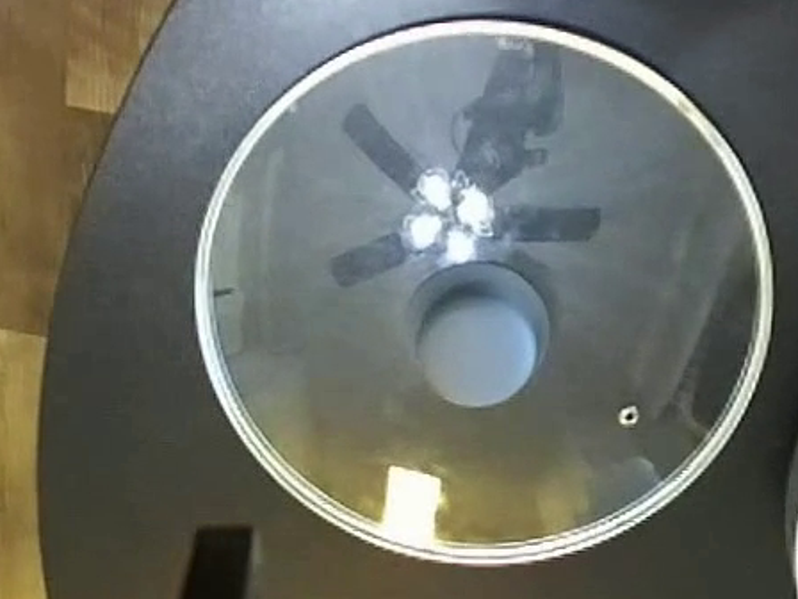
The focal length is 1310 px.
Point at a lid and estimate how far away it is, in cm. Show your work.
Position in the image: (481, 273)
Edge pixels: (195, 291), (770, 291)
Size in pixels = 770 − 195 = 575 px
True size ≈ 26.6 cm
Distance from the camera = focal length × true size ÷ size in pixels = 1310 × 26.6 ÷ 575 = 60.6 cm
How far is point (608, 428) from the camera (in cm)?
62.8
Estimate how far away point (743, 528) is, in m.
0.643
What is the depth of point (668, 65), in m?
0.551
